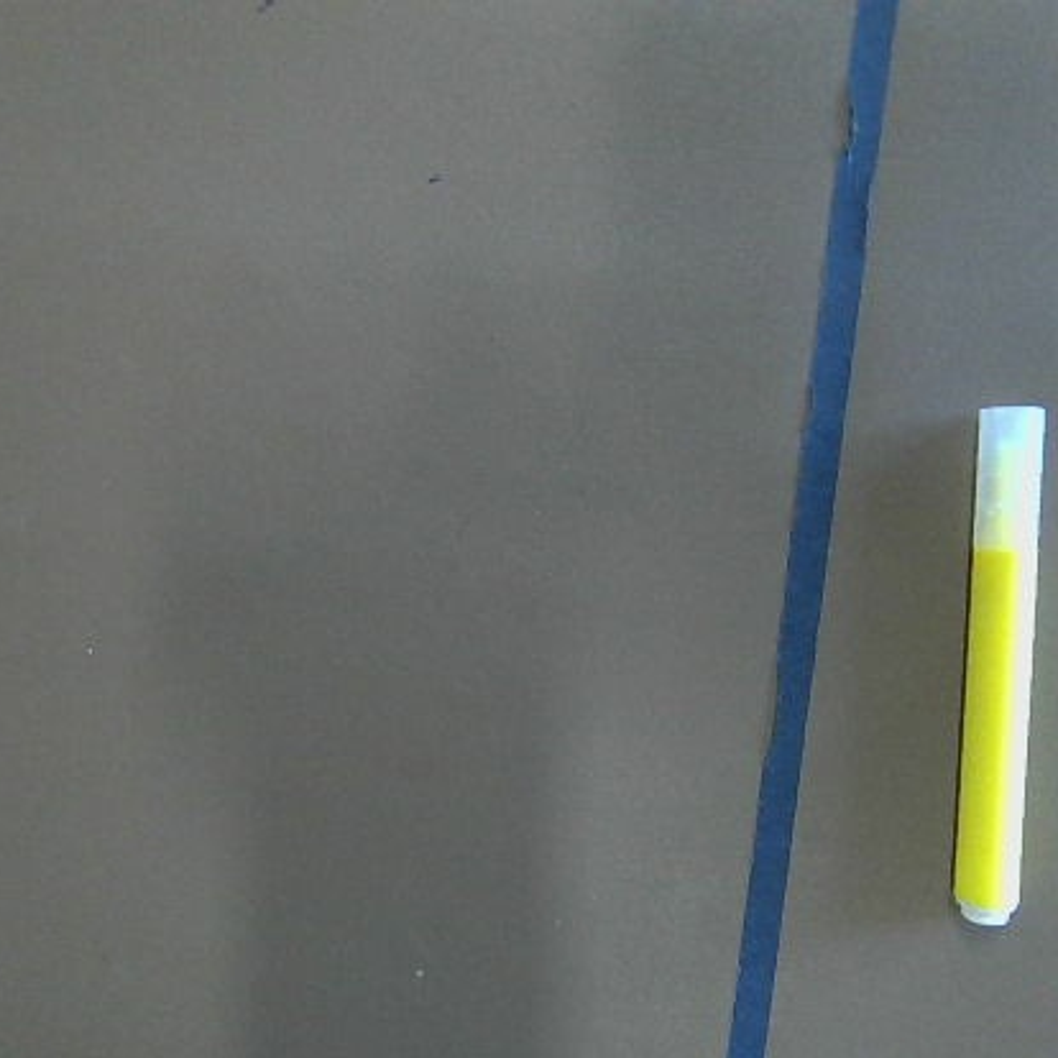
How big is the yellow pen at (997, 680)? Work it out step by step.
Physical span ≈ 13.2 cm
Edge pixels: (984, 923), (1012, 407)
Span in the image = √((1012 − 984)² + (923 − 407)²) = 517 px
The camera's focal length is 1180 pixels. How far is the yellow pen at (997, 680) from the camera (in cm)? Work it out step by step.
Distance = focal length × physical span / span in the image = 1180 × 13.2 / 517 = 30.1 cm
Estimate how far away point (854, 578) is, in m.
0.31
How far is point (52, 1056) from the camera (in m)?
0.35
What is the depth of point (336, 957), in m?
0.34
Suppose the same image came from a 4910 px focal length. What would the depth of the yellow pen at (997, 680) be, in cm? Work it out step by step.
Distance = focal length × physical span / span in the image = 4910 × 13.2 / 517 = 125.4 cm
